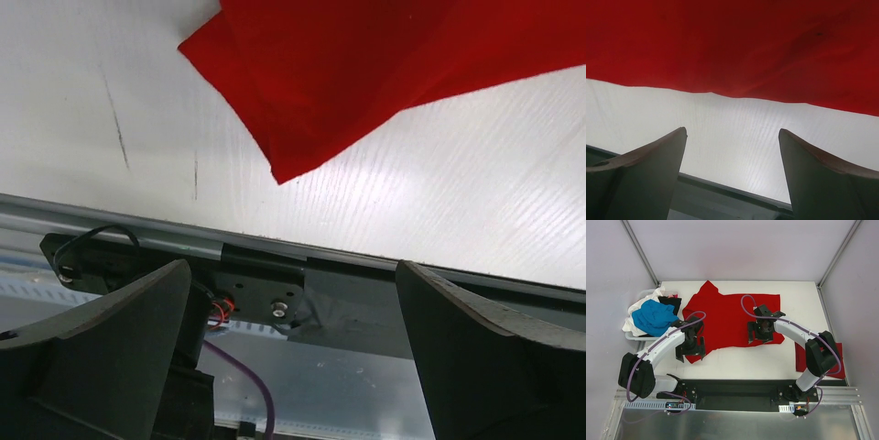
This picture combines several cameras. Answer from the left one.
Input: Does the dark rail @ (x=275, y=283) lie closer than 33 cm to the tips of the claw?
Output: yes
